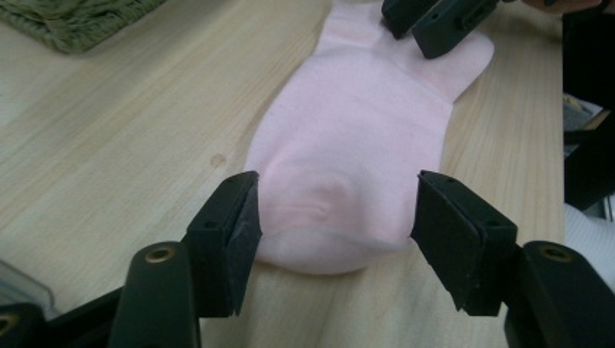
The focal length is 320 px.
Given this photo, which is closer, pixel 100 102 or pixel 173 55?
pixel 100 102

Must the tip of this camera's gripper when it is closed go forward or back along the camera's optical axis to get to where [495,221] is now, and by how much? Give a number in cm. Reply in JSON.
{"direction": "back", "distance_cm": 4.4}

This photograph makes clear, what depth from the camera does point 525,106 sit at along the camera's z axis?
0.621ft

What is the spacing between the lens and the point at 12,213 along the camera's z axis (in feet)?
0.325

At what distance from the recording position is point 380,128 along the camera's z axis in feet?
0.490

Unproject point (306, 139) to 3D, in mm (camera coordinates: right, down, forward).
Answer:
(-1, -15, 134)

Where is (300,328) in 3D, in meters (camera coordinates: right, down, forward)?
(-0.002, 0.050, 0.102)

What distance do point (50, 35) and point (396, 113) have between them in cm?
15.3

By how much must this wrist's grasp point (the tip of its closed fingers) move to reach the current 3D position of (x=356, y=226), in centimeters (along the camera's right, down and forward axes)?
(0.8, 1.2, 0.3)

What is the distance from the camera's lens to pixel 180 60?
0.146 meters

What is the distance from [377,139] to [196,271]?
102 mm

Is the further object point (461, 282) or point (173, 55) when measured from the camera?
point (173, 55)

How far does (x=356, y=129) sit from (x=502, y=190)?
0.255 ft

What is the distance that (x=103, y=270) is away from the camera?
0.318ft

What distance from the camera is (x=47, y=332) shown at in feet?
0.175

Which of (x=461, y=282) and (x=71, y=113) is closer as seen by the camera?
(x=461, y=282)

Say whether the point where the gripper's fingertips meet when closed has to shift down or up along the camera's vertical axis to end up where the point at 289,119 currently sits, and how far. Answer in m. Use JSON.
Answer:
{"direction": "up", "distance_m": 0.031}

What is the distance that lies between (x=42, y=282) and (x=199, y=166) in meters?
0.058

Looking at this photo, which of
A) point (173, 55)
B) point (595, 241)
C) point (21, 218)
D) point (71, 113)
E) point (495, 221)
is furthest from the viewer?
point (595, 241)

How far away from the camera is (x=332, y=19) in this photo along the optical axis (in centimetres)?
18.0

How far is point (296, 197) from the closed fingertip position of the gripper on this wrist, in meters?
0.014

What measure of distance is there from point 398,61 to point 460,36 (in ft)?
0.107

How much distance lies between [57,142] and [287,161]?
0.277 feet

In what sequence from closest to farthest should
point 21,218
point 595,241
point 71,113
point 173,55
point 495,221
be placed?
1. point 495,221
2. point 21,218
3. point 71,113
4. point 173,55
5. point 595,241

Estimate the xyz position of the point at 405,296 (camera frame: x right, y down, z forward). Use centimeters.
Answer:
(3.6, 4.5, 11.5)

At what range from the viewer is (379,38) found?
179mm

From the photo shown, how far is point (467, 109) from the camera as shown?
0.175 meters
